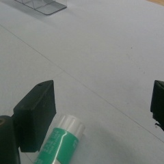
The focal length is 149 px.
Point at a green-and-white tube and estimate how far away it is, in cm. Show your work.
Location: (61, 143)
Edge pixels: (48, 137), (74, 150)
Apparent span = sqrt((74 - 48)^2 + (150 - 137)^2) = 29 px
Real span ≈ 2.4 cm
Depth = focal length * real span / apparent span = 149 * 2.4 / 29 = 12.3 cm
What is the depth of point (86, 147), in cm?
13.9
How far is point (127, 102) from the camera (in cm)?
17.2
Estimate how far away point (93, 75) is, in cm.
19.8
